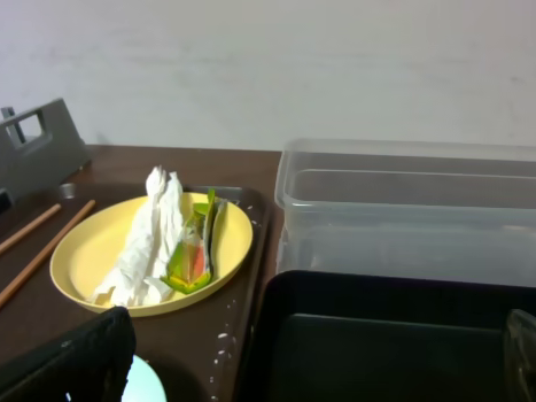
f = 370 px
Going by the photo, to move the yellow plate located at x=87, y=252 to where the chopstick located at x=2, y=298 is, would you go right or left? left
Would a 30 cm advance of the gripper push its fingertips past the spot where they're even with the yellow plate located at x=87, y=252? Answer yes or no. yes
